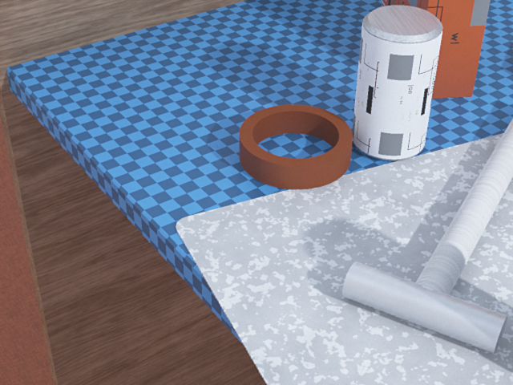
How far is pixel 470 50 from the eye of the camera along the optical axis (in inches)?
32.04

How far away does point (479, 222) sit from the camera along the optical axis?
25.57 inches

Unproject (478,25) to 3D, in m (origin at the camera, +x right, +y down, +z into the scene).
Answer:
(0.209, -0.157, 0.798)

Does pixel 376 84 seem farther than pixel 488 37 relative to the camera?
No

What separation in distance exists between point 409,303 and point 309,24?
1.572ft

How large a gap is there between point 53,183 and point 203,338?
42.5 cm

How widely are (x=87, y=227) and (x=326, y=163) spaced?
17.62 inches

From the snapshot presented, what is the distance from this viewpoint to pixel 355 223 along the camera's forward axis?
682mm

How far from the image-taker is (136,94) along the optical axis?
2.766 ft

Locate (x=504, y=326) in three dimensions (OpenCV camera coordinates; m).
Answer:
(0.168, 0.091, 0.574)

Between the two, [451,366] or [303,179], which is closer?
[451,366]

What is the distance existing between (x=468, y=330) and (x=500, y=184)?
170 millimetres

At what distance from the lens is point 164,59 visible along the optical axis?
90.1 centimetres

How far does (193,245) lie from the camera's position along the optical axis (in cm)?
65.8

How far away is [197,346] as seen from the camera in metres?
1.313

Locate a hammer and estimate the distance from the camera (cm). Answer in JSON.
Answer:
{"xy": [445, 267], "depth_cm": 60.3}

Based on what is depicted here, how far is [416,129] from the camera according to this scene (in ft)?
2.409

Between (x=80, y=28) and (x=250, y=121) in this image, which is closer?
(x=250, y=121)
